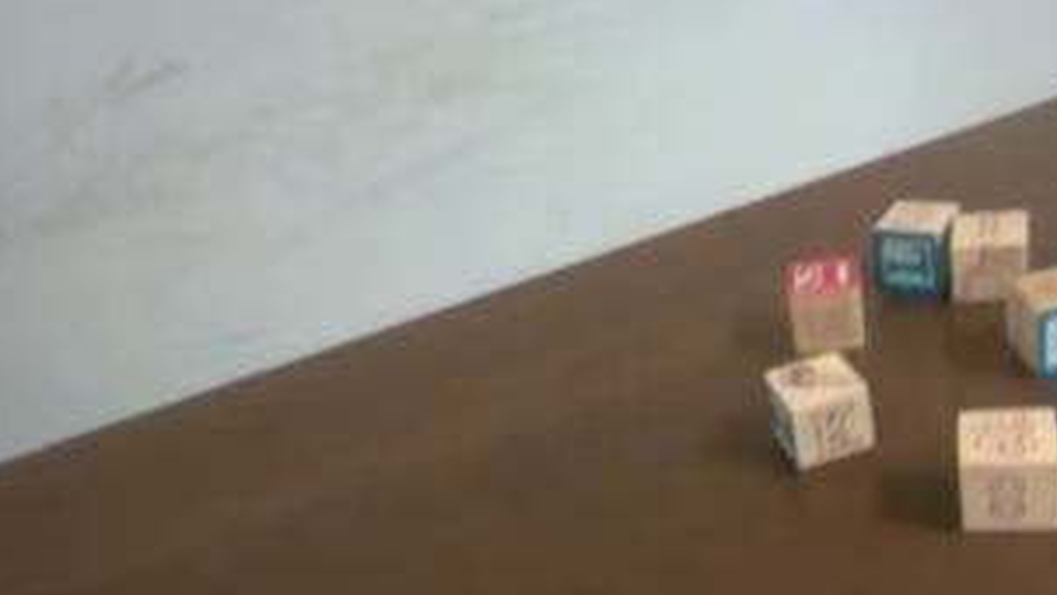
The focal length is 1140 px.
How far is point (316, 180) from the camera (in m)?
0.593
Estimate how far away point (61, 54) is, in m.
0.539
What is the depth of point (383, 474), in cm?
51.7
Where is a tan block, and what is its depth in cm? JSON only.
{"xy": [1006, 439], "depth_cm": 37.7}
